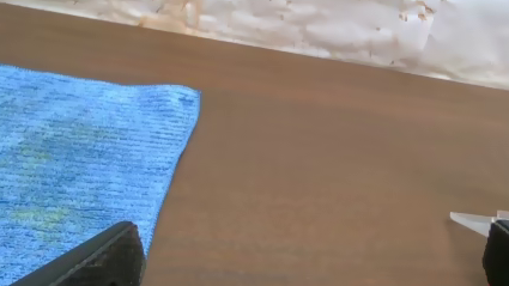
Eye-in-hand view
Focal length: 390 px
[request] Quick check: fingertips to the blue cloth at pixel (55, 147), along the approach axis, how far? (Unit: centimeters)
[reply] roughly 20cm
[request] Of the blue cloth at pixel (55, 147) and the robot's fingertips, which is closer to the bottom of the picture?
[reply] the robot's fingertips
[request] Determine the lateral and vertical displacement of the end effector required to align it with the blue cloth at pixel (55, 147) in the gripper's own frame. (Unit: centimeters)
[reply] left: 23cm / down: 11cm
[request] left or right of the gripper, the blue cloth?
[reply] left
